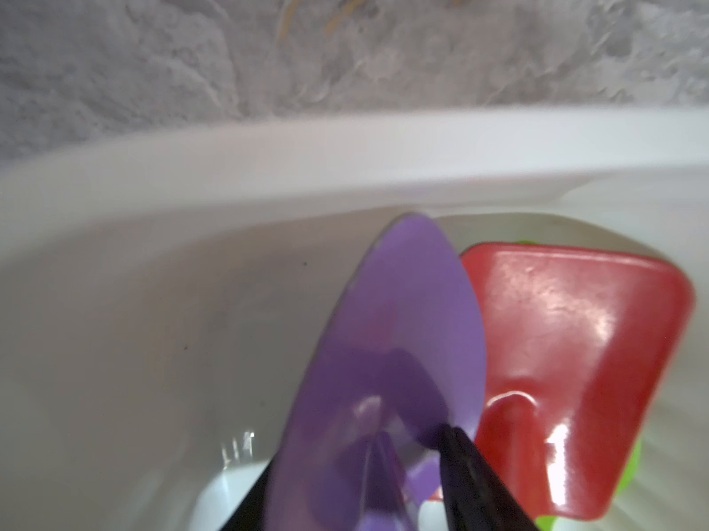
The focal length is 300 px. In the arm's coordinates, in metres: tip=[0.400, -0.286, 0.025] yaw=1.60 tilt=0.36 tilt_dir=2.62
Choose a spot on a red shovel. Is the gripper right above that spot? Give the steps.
Red shovel: at (585, 315)
Spot straight below the gripper: (371, 423)
Error right in the picture ≈ 0.061 m
Error up in the picture ≈ 0.038 m
Picture right, in the arm's axes = (cos(yaw), sin(yaw)) = (cos(1.60), sin(1.60)) = (-0.029, 1.000)
Picture up, in the arm's axes = (-sin(yaw), cos(yaw)) = (-1.000, -0.029)
Move = error right × picture right + error up × picture up = 0.061 × (-0.029, 1.000) + 0.038 × (-1.000, -0.029) = (-0.040, 0.060) m
Goal = tip + move = (0.400, -0.286) + (-0.040, 0.060) = (0.360, -0.226) m
Distance to move = √((-0.040)² + 0.060²) = 0.072 m
Lined up (within 0.02 m)? 0.072 ≥ 0.02, so no
